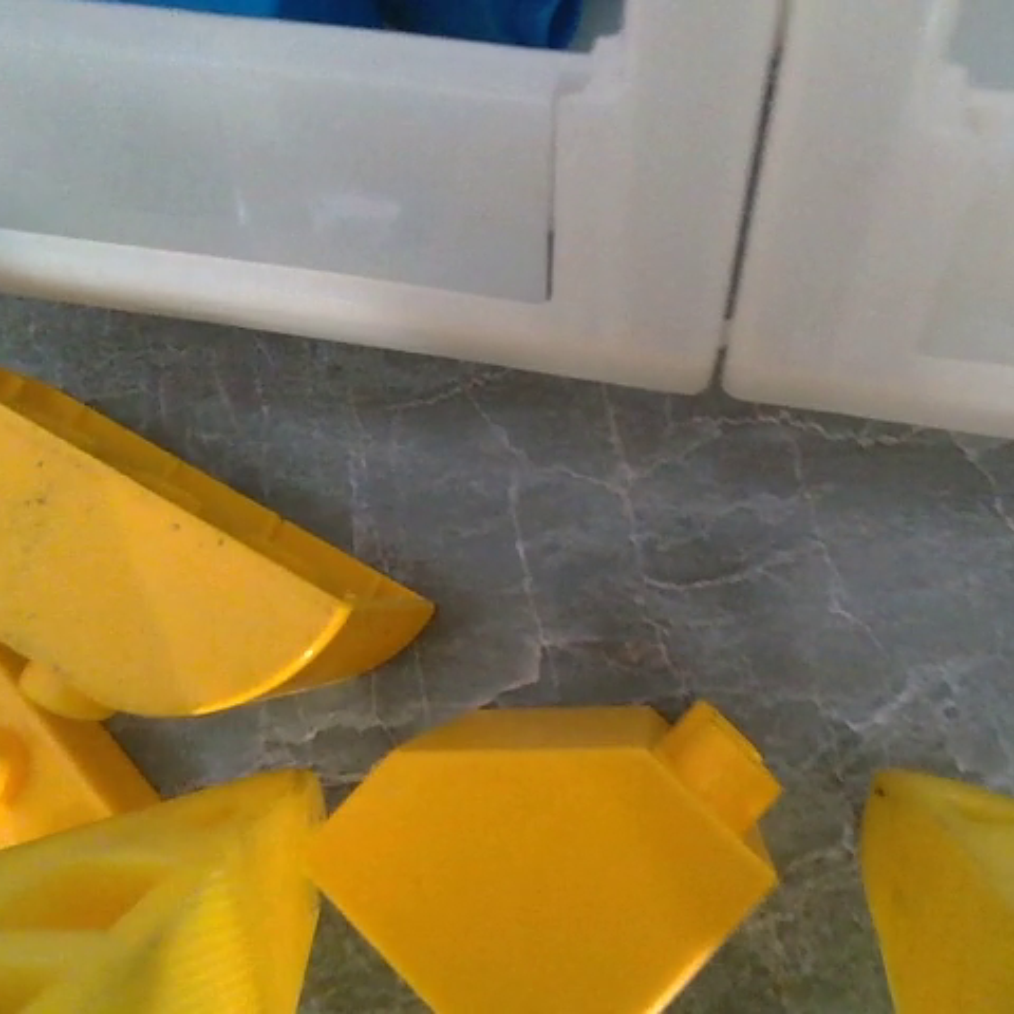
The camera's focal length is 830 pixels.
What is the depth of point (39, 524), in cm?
7.8
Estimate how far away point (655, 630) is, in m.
0.103
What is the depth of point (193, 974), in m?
0.064
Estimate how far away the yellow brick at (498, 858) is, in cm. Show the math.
True span ~ 3.9 cm
Edge pixels: (313, 858), (767, 858)
Apparent span = 767 - 313 = 454 px
Distance = focal length * true span / apparent span = 830 * 3.9 / 454 = 7.1 cm
